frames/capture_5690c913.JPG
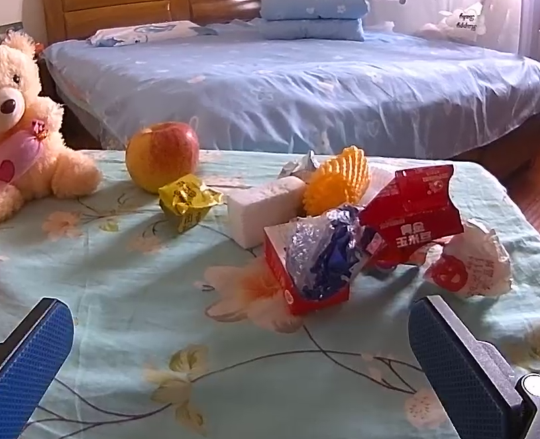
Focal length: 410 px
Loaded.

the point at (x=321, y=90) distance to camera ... 770 millimetres
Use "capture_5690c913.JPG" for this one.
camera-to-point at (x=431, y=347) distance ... 99 millimetres
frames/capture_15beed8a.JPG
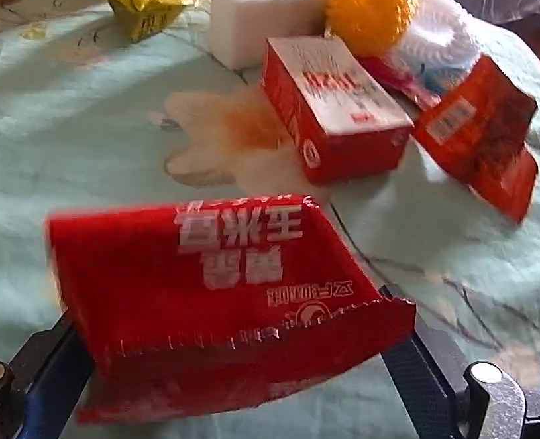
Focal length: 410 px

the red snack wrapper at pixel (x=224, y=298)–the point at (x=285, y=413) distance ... 53 millimetres
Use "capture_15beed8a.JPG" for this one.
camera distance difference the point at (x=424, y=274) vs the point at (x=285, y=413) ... 43 millimetres
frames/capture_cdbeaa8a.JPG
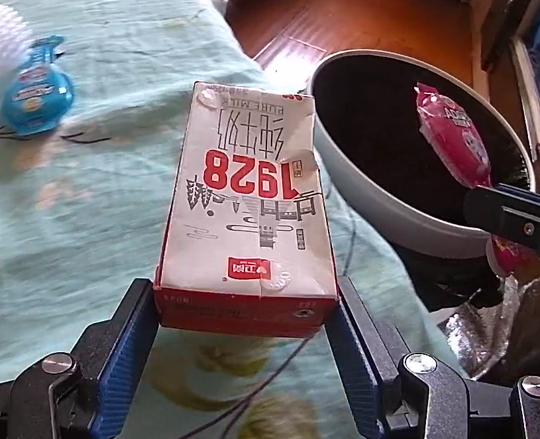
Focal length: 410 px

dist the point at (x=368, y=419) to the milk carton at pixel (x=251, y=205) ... 68 millimetres
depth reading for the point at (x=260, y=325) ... 113 millimetres
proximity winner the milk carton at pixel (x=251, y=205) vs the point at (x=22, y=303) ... the milk carton at pixel (x=251, y=205)
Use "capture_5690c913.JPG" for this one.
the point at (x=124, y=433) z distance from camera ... 212 millimetres
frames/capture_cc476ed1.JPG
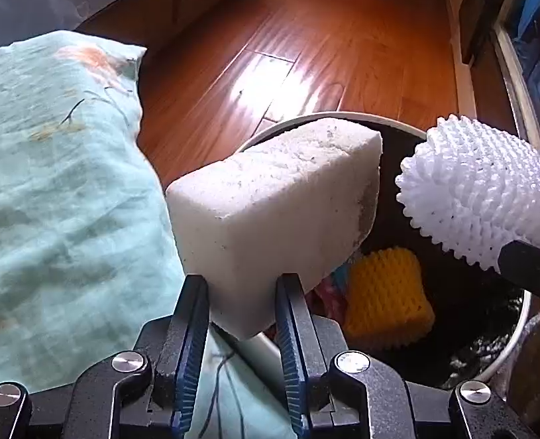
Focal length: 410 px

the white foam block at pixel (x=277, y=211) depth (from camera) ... 107 millimetres
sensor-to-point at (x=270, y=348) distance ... 173 millimetres
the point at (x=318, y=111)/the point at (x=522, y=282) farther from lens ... the point at (x=318, y=111)
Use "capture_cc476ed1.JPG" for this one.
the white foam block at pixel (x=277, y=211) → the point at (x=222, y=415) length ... 85 millimetres
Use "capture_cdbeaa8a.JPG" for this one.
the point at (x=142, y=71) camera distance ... 237 millimetres
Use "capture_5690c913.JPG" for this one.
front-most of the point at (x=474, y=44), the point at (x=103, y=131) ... the point at (x=103, y=131)
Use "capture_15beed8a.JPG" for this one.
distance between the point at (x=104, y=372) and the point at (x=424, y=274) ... 133 millimetres
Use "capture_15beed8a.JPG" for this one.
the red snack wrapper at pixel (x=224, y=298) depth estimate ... 96 millimetres
